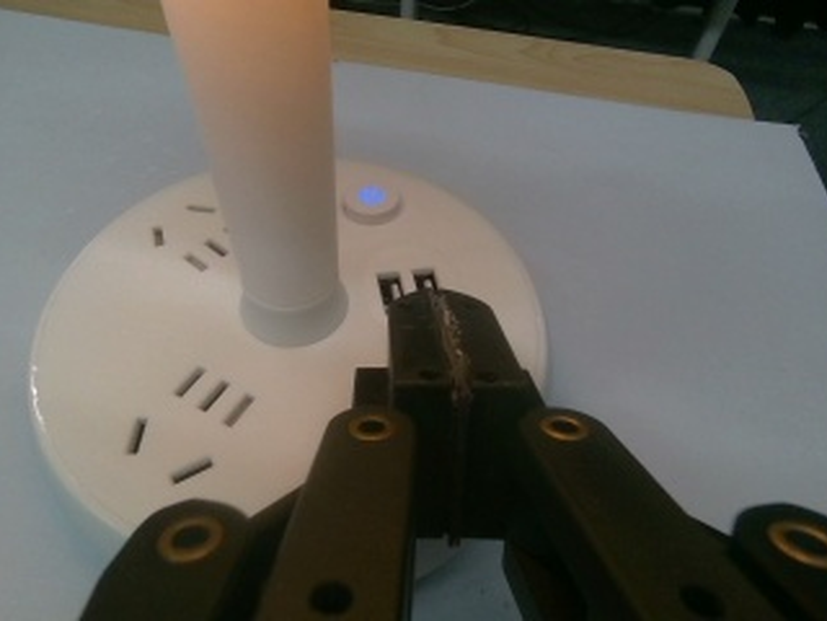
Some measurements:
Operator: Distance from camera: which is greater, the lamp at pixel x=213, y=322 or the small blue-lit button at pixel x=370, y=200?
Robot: the small blue-lit button
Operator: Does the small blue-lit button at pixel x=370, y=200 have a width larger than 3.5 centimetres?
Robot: no
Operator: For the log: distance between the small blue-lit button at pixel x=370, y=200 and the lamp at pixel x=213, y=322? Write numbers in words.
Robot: five centimetres
